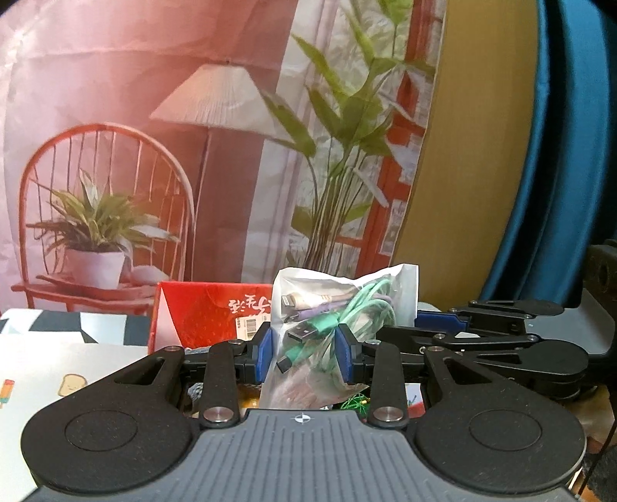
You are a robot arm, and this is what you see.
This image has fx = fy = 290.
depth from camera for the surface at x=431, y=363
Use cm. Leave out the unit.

8.4

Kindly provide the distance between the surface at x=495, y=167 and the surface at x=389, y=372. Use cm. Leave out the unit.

76.0

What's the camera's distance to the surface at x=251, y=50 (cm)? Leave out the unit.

42.6

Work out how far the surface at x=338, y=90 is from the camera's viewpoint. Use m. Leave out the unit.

0.520

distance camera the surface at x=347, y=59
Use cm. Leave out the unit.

49.3

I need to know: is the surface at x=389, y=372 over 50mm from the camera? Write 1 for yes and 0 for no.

1

